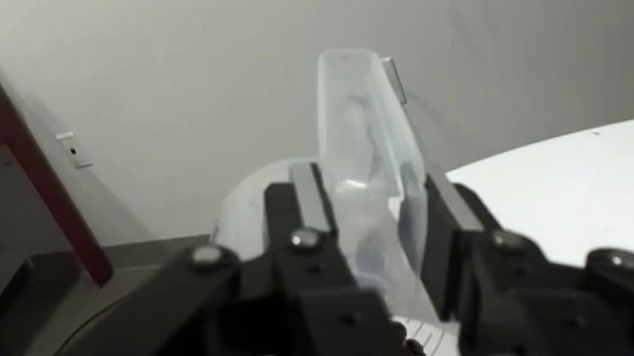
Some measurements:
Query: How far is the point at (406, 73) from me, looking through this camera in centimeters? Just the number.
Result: 151.2
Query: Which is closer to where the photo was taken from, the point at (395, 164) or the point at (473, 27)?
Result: point at (395, 164)
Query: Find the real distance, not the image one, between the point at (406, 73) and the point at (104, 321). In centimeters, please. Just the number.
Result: 145.2
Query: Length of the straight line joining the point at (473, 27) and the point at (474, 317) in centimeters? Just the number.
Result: 136.5
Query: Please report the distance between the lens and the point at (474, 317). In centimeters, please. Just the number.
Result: 12.8
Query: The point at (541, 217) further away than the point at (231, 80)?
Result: no
